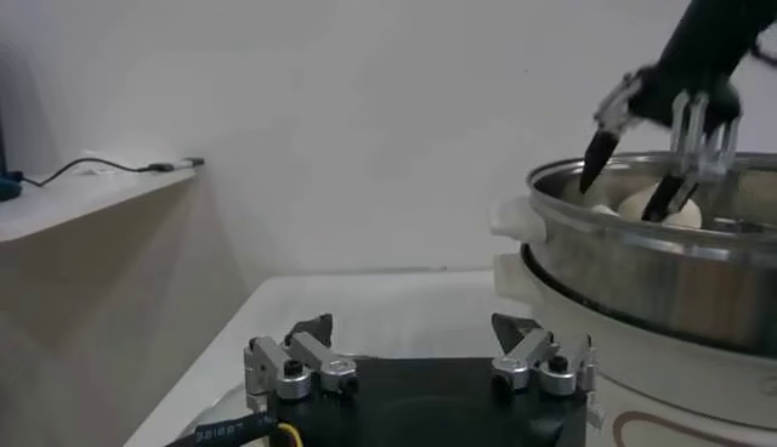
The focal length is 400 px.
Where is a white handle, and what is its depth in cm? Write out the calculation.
Position in the image: (516, 222)
Opposite edges: (489, 219), (542, 219)
Apparent span = 542 − 489 = 53 px
True span ≈ 4.4 cm
Distance from the camera = focal length × true span ÷ apparent span = 400 × 4.4 ÷ 53 = 33.2 cm
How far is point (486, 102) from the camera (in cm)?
61.1
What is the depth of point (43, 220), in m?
0.421
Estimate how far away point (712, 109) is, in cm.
28.6
